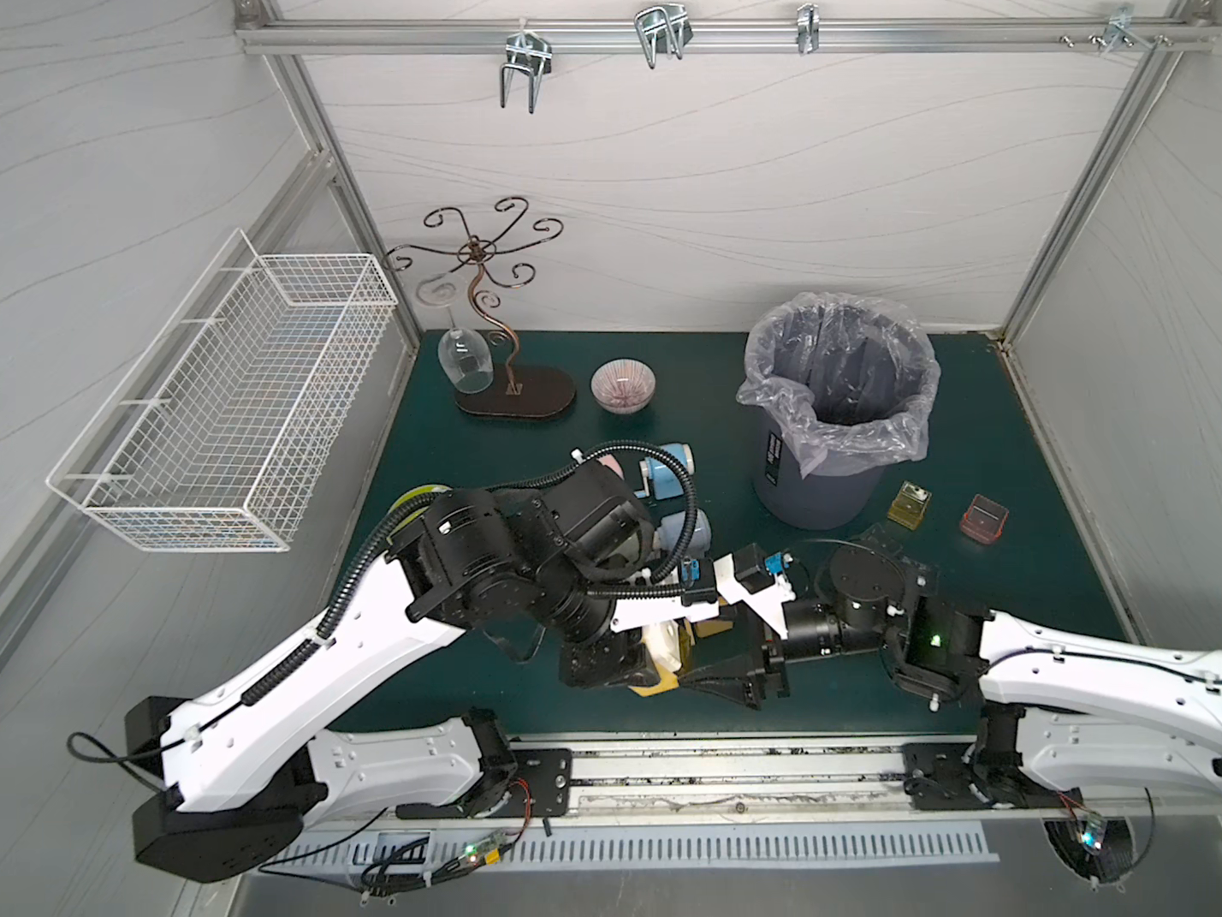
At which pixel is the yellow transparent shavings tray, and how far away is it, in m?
(910, 504), 0.995 m
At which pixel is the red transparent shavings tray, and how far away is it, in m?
(984, 521), 0.975 m
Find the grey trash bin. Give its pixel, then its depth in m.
(786, 500), 0.980 m
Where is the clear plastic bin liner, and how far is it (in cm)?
(843, 379), 97.3 cm
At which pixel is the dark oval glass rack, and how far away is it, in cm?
(545, 393), 113.3 cm
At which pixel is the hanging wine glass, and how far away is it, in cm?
(465, 359), 91.4 cm
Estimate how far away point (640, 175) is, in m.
1.000
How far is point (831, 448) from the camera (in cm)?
76.0
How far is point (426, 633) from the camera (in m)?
0.390
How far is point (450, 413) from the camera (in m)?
1.112
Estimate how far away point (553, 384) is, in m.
1.134
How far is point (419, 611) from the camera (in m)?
0.387
